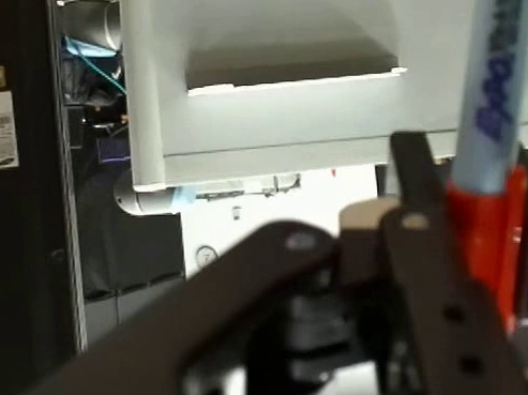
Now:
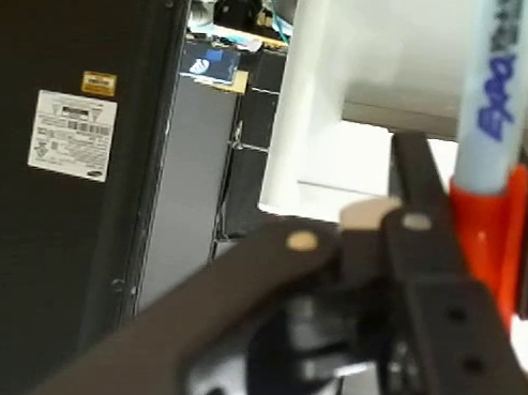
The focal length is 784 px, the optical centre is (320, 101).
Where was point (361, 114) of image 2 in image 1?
[202, 80]
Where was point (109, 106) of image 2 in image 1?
[4, 96]
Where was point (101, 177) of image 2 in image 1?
[14, 162]
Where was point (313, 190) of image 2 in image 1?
[177, 159]
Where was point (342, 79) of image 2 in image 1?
[178, 55]
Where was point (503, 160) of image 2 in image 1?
moved
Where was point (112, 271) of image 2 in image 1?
[50, 242]
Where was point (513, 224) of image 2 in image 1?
on the gripper
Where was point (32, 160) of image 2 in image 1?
out of view
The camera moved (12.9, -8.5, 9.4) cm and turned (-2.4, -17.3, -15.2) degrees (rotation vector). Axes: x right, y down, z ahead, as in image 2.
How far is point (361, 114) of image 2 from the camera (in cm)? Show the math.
In image 1: (202, 80)
Lens distortion: small
Corrected for the turn = (202, 80) rotated by (2.4, 17.3, 15.2) degrees = (452, 48)
Shift in x = 452 - 361 = 91 px
Pixels from centre = 452 - 320 = 132 px
Depth = (focal length * move right - pixels from centre * move ahead) / shift = (784 * 12.9 - 132 * 9.4) / 91 = (10113.6 - 1240.8) / 91 = 8872.8 / 91 = 97.5 cm
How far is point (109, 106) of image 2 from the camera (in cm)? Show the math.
In image 1: (4, 96)
Lens distortion: small
Corrected for the turn = (4, 96) rotated by (2.4, 17.3, 15.2) degrees = (269, 17)
Shift in x = 269 - 109 = 160 px
Pixels from centre = 269 - 320 = -51 px
Depth = (focal length * move right - pixels from centre * move ahead) / shift = (784 * 12.9 - (-51) * 9.4) / 160 = (10113.6 - (-479.4)) / 160 = 10593 / 160 = 66.2 cm
